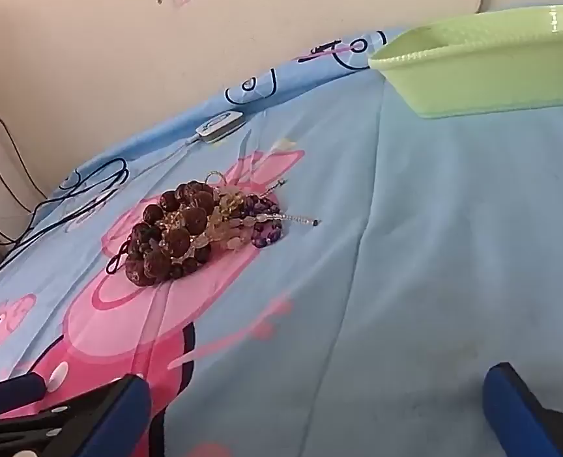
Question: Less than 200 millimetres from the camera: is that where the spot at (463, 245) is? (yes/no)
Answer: Yes.

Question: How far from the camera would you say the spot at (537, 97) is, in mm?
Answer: It's about 230 millimetres away.

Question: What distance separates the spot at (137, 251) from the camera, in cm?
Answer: Depth: 26.7 centimetres.

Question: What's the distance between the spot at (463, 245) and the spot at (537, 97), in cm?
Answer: Best guess: 16.4 centimetres.

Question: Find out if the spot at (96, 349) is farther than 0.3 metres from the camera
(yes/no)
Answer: No.

